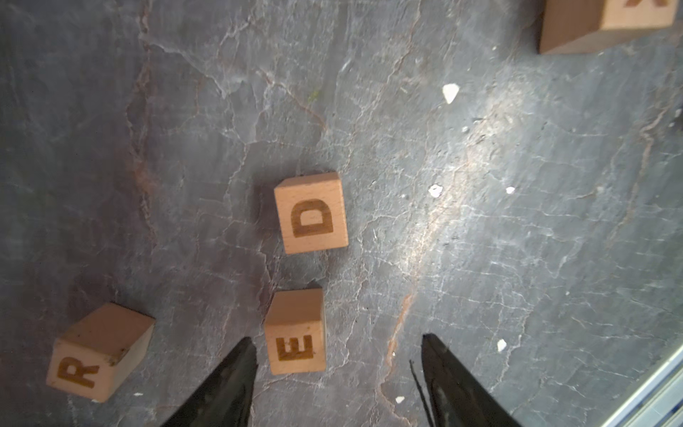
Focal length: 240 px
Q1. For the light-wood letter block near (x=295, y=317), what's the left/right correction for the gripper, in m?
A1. About 0.023 meters left.

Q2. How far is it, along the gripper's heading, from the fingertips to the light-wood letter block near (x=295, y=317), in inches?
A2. I'd say 1.1 inches.

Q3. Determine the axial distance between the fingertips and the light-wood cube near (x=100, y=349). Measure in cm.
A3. 2.0 centimeters.

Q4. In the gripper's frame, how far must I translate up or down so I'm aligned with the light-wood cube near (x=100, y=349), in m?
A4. Shift 0.030 meters down.

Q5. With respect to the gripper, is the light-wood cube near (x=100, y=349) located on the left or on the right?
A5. Hmm, left.

